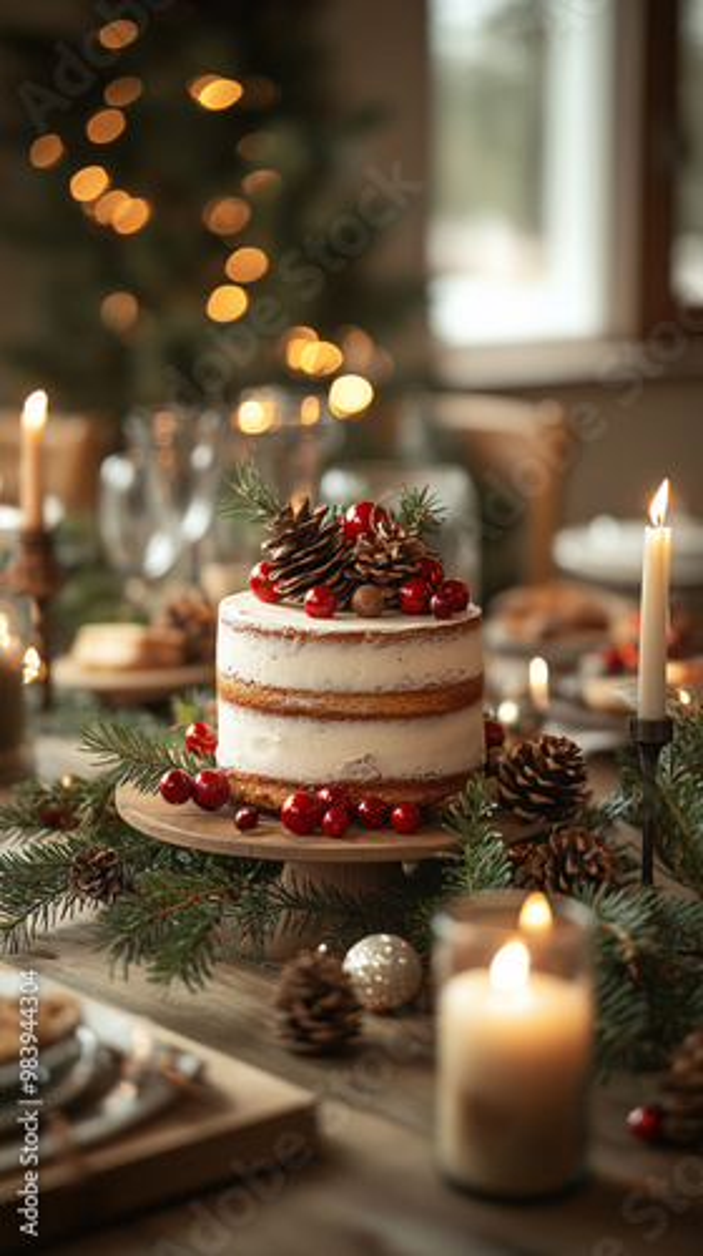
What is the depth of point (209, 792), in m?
1.02
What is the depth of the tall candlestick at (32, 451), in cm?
160.7
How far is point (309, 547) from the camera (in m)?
1.05
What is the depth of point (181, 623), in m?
1.70
